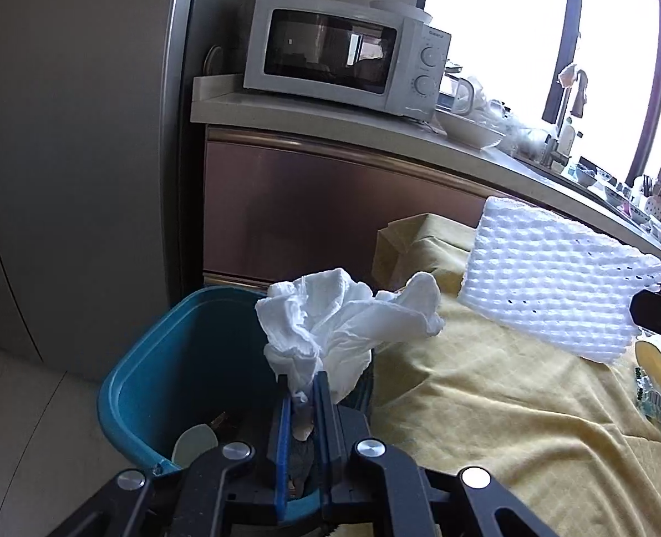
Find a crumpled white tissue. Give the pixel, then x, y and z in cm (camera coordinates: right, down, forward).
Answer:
(341, 320), at (0.5, 2.2, 14.6)

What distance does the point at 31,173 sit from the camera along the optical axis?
469mm

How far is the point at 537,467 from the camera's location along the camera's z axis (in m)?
0.17

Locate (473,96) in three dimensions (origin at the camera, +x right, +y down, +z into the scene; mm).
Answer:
(474, -566, 948)

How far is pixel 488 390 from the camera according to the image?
220 mm

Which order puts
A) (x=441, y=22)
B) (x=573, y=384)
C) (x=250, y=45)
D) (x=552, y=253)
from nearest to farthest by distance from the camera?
(x=552, y=253) < (x=573, y=384) < (x=250, y=45) < (x=441, y=22)

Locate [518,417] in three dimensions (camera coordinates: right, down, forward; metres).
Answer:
(0.137, 0.101, 0.200)

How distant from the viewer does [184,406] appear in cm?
32.4

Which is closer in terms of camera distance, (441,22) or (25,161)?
(25,161)

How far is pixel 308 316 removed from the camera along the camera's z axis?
0.15m

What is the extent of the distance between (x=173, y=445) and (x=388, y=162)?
1.834ft

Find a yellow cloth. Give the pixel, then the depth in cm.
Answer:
(507, 414), 20.1 cm

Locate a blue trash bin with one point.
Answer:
(163, 375)

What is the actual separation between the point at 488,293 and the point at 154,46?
542 mm

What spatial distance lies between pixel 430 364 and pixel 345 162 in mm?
455

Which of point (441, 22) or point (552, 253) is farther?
point (441, 22)

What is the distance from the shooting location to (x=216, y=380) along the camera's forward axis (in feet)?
1.16

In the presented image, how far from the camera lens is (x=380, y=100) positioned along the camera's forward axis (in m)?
0.71

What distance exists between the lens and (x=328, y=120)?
56.1 centimetres

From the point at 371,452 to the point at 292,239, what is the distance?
0.63 m

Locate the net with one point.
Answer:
(551, 293)
